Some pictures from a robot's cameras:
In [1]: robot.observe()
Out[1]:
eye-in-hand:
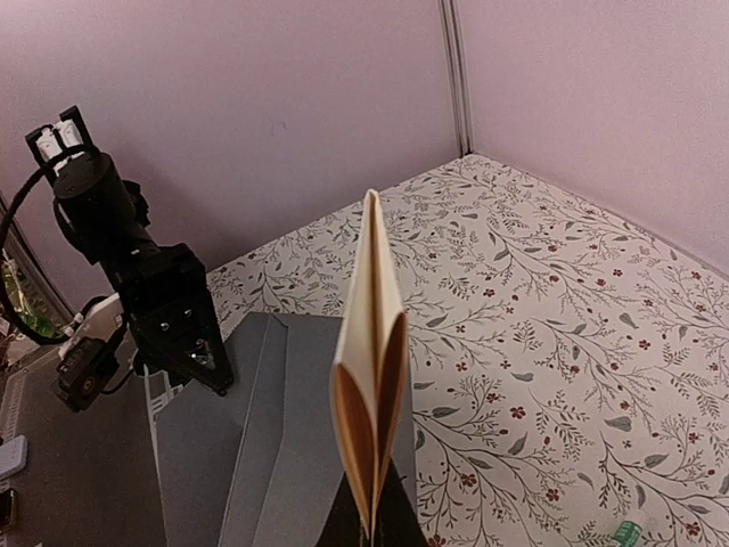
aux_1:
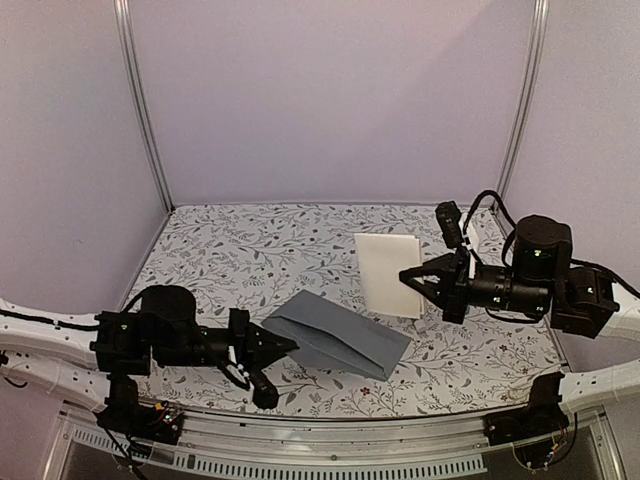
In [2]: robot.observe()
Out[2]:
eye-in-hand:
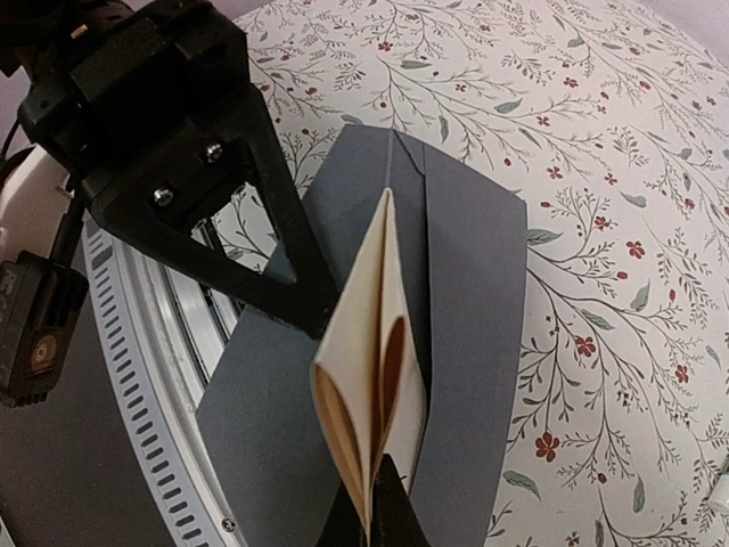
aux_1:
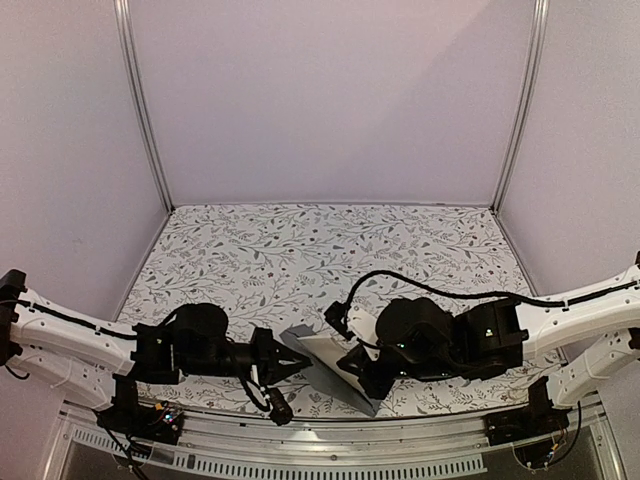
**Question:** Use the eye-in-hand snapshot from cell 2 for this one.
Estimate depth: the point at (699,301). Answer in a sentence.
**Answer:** Seen from the camera, the point at (699,301) lies at a depth of 232 millimetres.

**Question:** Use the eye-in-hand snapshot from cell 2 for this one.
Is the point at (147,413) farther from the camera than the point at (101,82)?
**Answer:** yes

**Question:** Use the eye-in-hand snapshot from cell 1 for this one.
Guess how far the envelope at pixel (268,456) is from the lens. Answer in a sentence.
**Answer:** The depth of the envelope at pixel (268,456) is 214 millimetres.

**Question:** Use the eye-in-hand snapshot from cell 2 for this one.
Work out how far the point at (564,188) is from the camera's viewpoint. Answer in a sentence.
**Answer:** The depth at the point at (564,188) is 287 millimetres.

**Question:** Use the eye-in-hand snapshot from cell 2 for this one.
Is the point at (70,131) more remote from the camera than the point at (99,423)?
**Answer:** no

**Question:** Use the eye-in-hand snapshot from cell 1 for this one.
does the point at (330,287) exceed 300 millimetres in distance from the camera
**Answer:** yes

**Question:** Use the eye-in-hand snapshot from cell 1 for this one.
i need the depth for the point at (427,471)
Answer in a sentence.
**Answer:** Looking through the camera, the point at (427,471) is about 364 millimetres away.

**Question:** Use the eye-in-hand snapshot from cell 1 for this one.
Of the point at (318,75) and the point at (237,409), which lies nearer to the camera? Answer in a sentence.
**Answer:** Comparing the point at (318,75) and the point at (237,409), the smaller distance from the camera belongs to the point at (237,409).

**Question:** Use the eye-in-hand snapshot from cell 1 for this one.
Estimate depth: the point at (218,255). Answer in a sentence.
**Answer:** Relative to the camera, the point at (218,255) sits at a depth of 794 millimetres.

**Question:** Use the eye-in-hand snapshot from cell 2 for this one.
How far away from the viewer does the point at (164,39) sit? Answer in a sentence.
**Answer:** The estimated depth of the point at (164,39) from the camera is 83 millimetres.

